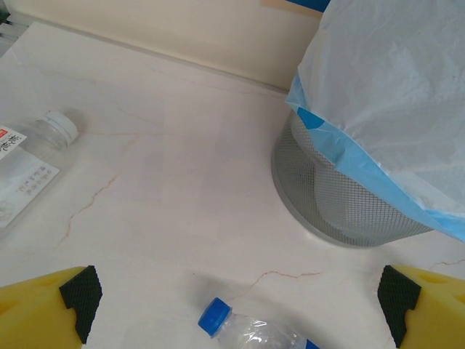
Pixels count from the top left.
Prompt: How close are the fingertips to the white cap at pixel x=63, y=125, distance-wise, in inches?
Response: Approx. 12.1 inches.

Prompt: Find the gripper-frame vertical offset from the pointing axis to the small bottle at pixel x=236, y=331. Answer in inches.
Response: Down: 7.8 inches.

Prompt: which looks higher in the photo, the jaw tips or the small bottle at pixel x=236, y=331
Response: The jaw tips.

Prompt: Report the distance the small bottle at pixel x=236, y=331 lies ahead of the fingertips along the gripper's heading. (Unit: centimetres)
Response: Approx. 12.3 centimetres.

